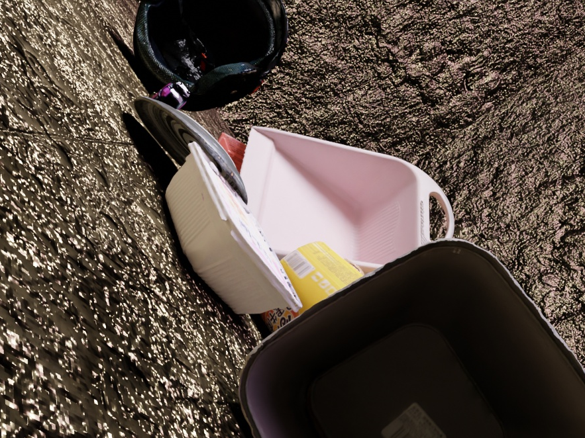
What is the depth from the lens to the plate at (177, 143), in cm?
71.1
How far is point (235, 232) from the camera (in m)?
0.565
